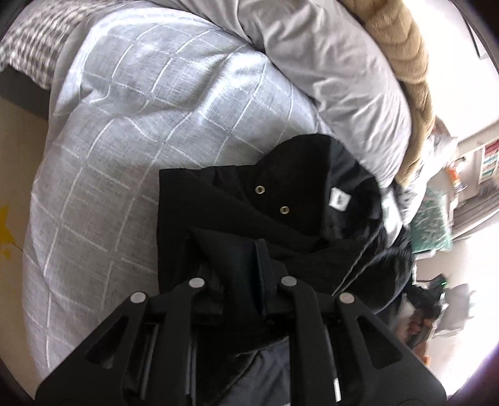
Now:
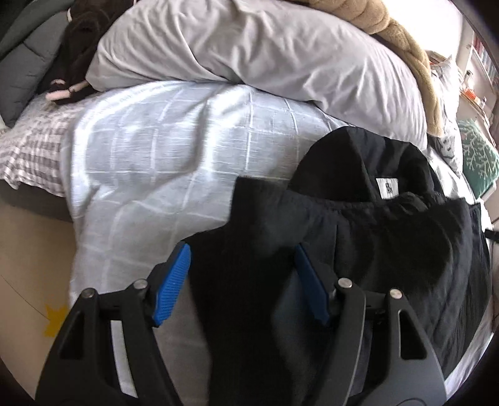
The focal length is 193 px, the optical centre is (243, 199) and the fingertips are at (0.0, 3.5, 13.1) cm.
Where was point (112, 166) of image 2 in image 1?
[113, 76]
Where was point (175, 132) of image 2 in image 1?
[187, 69]
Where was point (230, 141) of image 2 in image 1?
[231, 98]
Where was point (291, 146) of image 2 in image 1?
[279, 127]
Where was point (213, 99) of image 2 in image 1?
[233, 55]
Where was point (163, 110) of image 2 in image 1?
[185, 43]
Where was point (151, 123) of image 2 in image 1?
[168, 50]
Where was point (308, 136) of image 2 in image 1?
[296, 126]
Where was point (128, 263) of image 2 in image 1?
[102, 176]
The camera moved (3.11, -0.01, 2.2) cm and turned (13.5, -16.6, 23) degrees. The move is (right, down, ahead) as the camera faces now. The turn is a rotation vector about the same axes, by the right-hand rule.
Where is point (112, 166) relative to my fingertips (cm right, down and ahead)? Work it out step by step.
Same point in image 1: (113, 76)
Lens distortion: too large to triangulate
Depth by eye ~ 22.6 cm
Right of the camera ~ -18.7 cm
Down from the camera ~ -4.6 cm
Offset = (right, down, depth) - fingertips = (-18.7, -4.6, 22.6) - (0.0, 3.5, 13.1) = (-18.7, -8.1, 9.5) cm
Between the fingers? no
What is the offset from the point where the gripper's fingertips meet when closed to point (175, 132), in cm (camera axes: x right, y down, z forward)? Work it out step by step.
Same point in image 1: (187, 69)
Lens distortion: too large to triangulate
Depth by eye ~ 23.4 cm
Right of the camera ~ -9.0 cm
Down from the camera ~ -8.8 cm
Offset = (right, down, depth) - fingertips = (-9.0, -8.8, 23.4) - (0.0, 3.5, 13.1) = (-9.0, -12.3, 10.3) cm
Between the fingers? no
